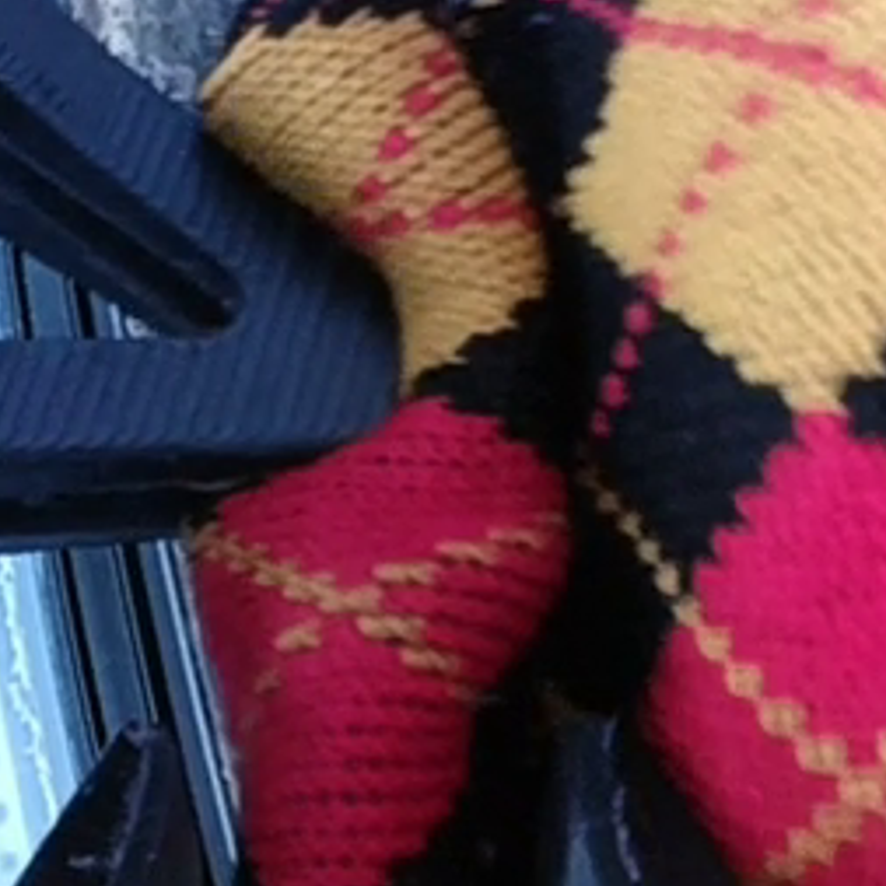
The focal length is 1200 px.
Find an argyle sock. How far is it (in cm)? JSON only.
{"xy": [379, 586], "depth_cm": 7.9}
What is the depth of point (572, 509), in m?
0.086
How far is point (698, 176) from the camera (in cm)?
7.4
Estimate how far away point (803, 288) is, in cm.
6.7
